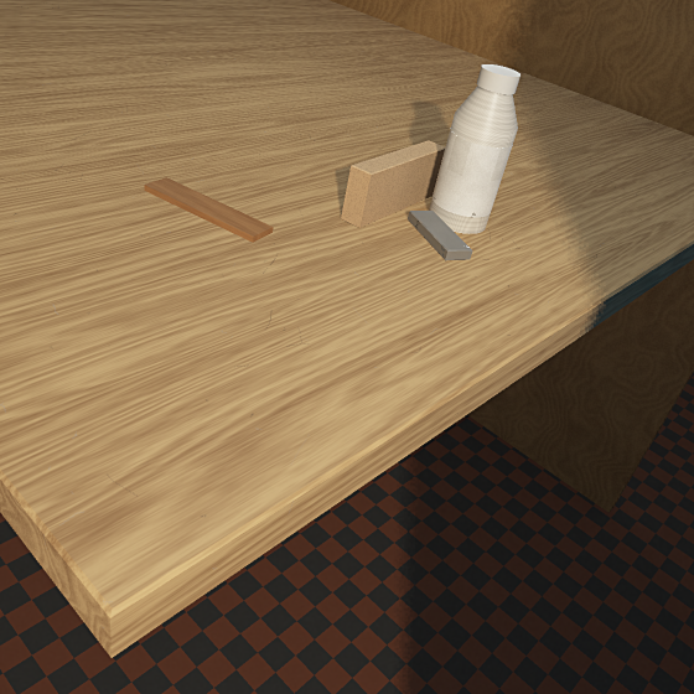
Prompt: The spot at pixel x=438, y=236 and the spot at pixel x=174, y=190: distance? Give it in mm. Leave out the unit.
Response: 204

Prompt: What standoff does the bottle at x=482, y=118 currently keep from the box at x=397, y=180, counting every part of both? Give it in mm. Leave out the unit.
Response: 13

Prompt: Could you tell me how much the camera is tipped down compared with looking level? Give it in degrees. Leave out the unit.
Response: 35

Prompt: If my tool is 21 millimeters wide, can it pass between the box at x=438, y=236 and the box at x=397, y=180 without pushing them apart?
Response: no

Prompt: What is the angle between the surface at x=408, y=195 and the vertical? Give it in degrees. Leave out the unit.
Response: 0

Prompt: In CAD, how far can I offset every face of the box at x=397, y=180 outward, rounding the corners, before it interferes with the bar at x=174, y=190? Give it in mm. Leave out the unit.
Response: 66

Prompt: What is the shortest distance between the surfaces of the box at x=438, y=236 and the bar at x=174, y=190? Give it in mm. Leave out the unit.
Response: 121

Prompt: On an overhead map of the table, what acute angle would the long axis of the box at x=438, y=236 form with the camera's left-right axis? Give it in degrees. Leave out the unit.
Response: 68

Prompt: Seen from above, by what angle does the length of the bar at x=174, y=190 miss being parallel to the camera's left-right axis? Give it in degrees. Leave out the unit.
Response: 32

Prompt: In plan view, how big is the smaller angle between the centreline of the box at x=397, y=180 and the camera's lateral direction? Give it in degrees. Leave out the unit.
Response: 53

